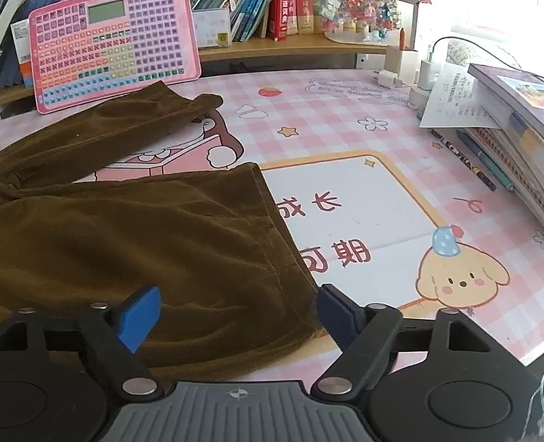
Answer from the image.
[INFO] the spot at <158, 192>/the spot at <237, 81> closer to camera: spot at <158, 192>
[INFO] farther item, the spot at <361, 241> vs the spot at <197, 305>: spot at <361, 241>
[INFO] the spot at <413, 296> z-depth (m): 0.235
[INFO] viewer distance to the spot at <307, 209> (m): 0.304
